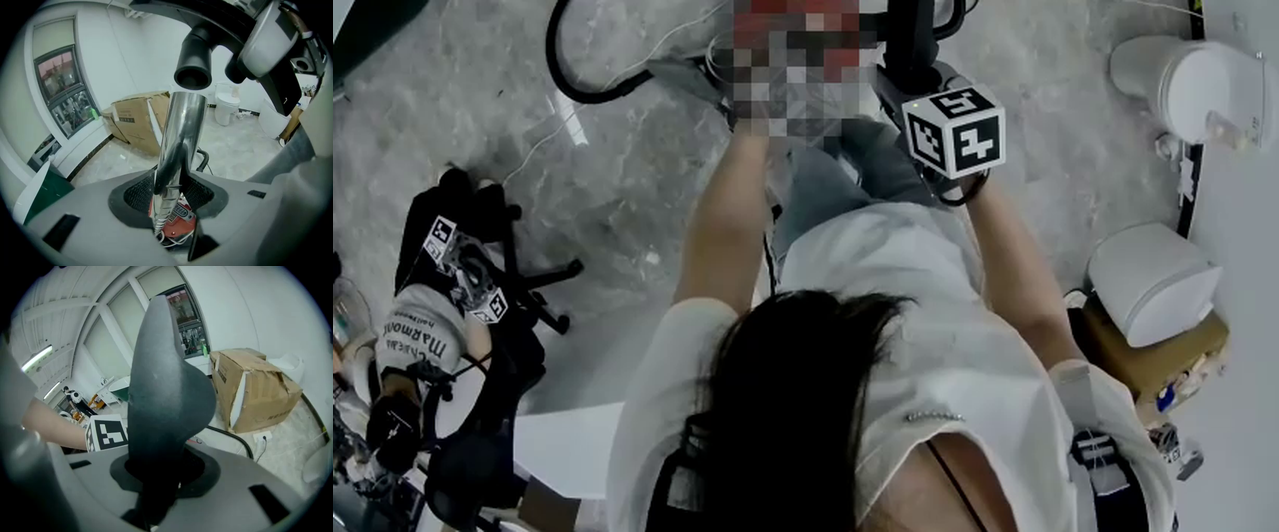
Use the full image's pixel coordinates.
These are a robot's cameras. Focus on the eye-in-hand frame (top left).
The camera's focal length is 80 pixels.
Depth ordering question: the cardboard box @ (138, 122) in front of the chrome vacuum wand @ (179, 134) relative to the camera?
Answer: No
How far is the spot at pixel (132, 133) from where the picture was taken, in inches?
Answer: 30.2 inches
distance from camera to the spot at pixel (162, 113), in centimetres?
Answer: 62.4 centimetres
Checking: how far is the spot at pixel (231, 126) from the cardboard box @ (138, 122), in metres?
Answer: 1.402 metres
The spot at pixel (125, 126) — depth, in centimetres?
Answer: 74.1 centimetres
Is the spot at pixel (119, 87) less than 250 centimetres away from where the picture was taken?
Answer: Yes
